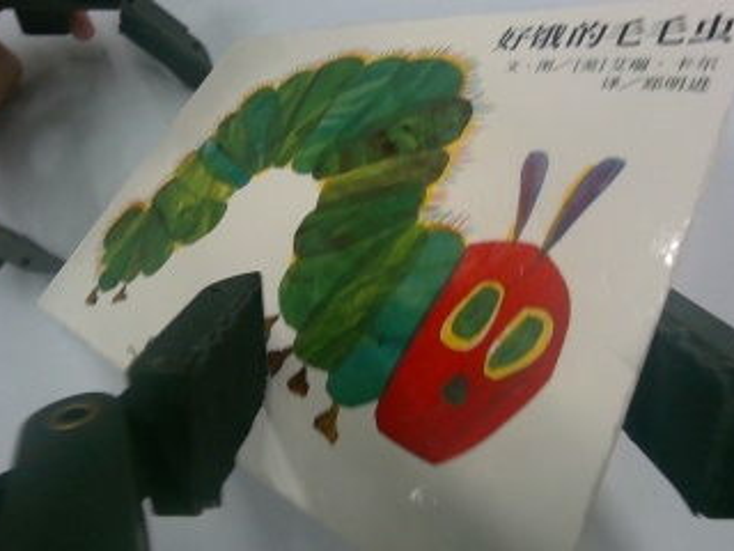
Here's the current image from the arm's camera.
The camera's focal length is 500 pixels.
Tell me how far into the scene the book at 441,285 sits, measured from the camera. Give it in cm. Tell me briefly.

The z-distance from the camera to the book at 441,285 is 8.7cm.

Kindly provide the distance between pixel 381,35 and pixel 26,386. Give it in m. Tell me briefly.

The segment joining pixel 381,35 and pixel 26,386 has a length of 0.169m.

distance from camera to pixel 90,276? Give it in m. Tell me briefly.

Pixel 90,276 sits 0.170m from the camera.

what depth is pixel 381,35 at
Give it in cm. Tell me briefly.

Relative to the camera, pixel 381,35 sits at a depth of 15.0cm.

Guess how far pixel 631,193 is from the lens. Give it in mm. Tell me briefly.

The z-distance from the camera to pixel 631,193 is 77mm.

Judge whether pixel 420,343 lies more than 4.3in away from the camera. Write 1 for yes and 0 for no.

0

